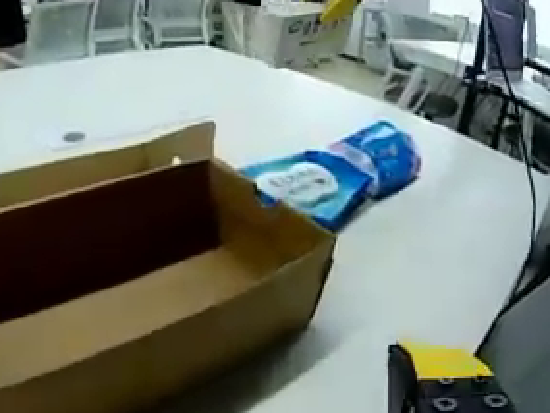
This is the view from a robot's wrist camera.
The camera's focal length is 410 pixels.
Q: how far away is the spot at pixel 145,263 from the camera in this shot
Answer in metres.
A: 0.36 m
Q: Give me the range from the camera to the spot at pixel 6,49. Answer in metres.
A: 1.87 m
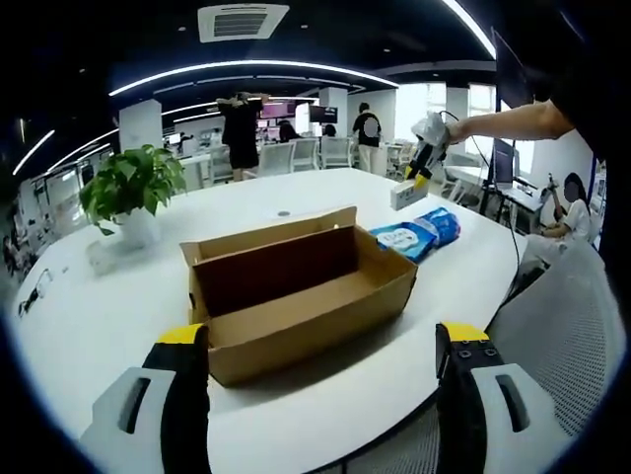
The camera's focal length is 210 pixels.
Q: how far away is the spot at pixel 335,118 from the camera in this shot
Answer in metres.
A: 3.74 m
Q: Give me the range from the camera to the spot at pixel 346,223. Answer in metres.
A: 0.41 m
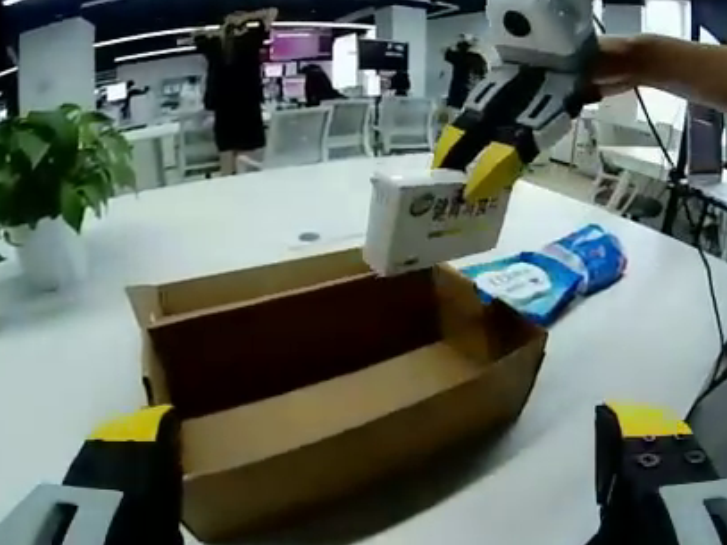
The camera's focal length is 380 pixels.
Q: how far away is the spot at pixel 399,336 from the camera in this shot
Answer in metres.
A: 0.39 m
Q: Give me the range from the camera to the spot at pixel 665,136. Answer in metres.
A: 2.96 m
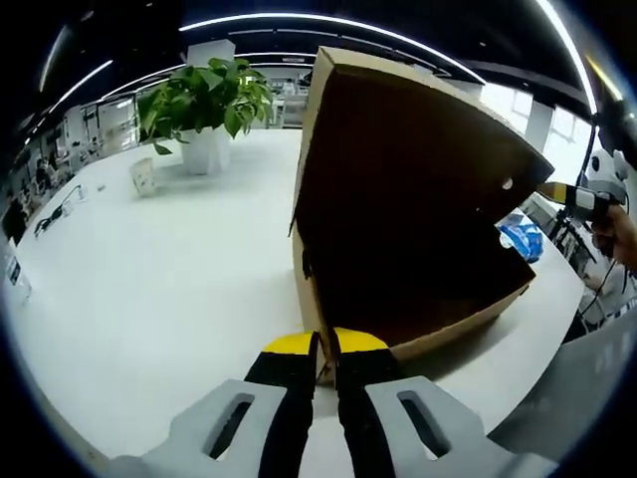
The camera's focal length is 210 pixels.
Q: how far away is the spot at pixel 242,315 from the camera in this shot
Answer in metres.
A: 0.21 m
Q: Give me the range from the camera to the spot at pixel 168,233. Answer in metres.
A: 0.28 m
